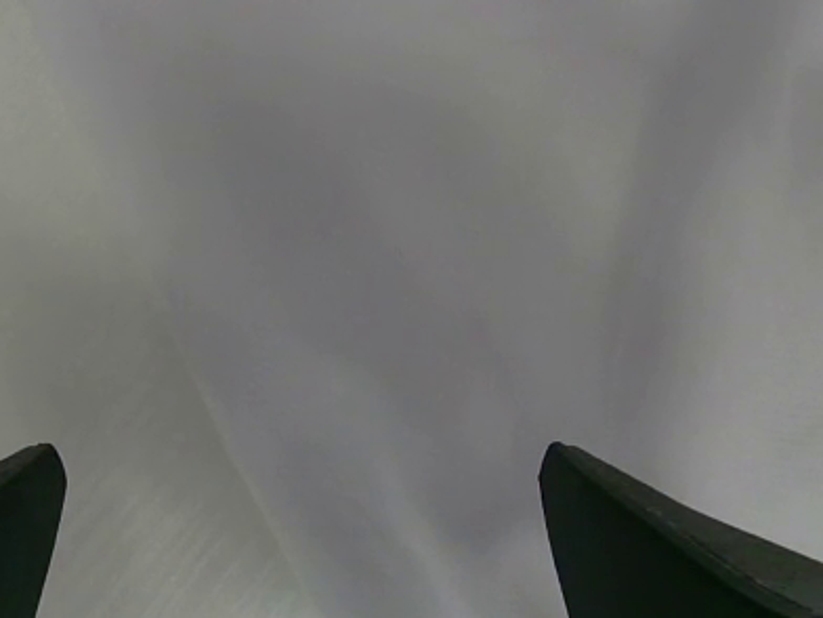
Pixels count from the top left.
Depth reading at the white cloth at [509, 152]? approx. 18 centimeters
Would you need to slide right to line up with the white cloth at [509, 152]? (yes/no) yes
